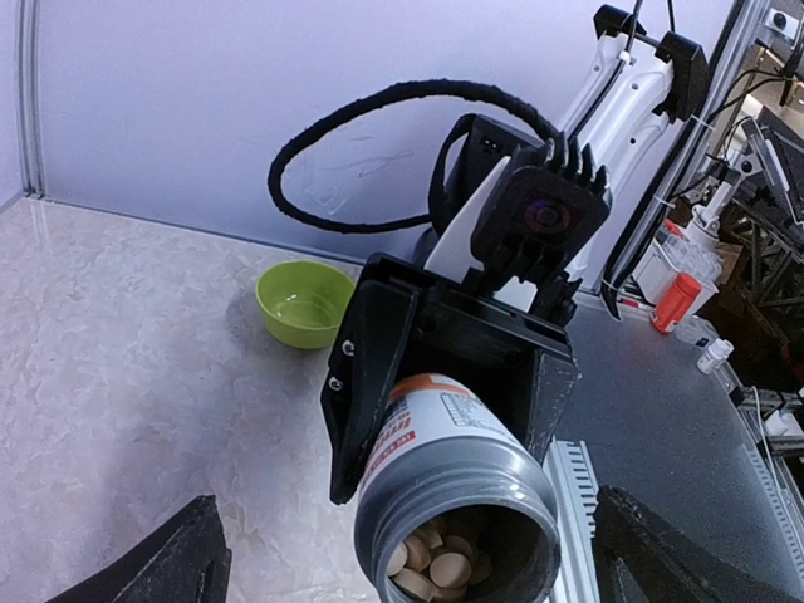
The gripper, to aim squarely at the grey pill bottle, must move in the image up.
